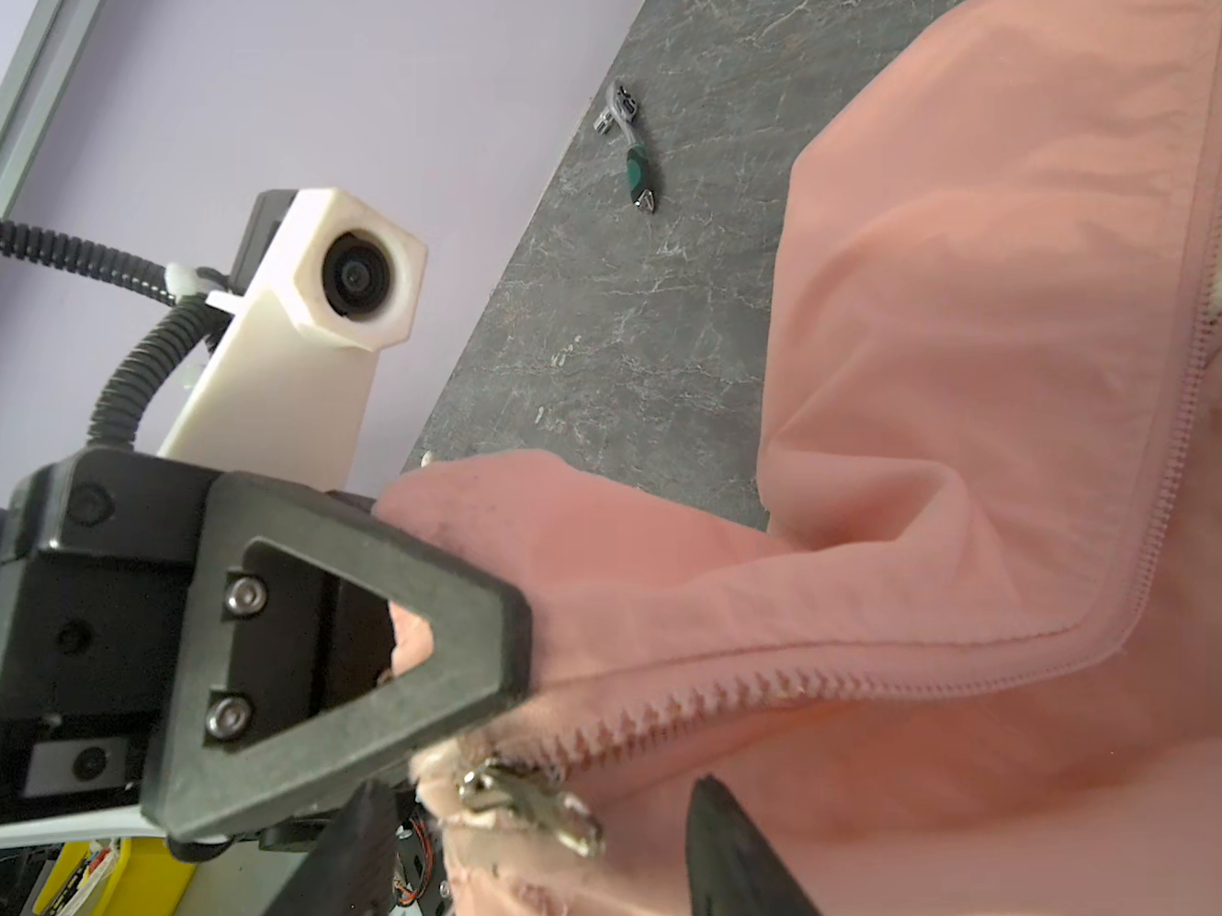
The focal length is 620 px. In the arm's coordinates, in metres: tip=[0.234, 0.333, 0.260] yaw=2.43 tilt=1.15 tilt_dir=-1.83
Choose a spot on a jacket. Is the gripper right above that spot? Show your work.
Jacket: at (938, 363)
Where the gripper would land: (532, 815)
Offset right in the image ≈ 0.054 m
Offset up in the image ≈ 0.149 m
Image right, in the arm's axes = (cos(yaw), sin(yaw)) = (cos(2.43), sin(2.43)) = (-0.757, 0.653)
Image up, in the arm's axes = (-sin(yaw), cos(yaw)) = (-0.653, -0.757)
Move = offset right × image right + offset up × image up = 0.054 × (-0.757, 0.653) + 0.149 × (-0.653, -0.757) = (-0.138, -0.078) m
Goal = tip + move = (0.234, 0.333) + (-0.138, -0.078) = (0.096, 0.255) m
Distance to move = √((-0.138)² + (-0.078)²) = 0.159 m
Lined up (within 0.02 m)? 0.159 ≥ 0.02, so no
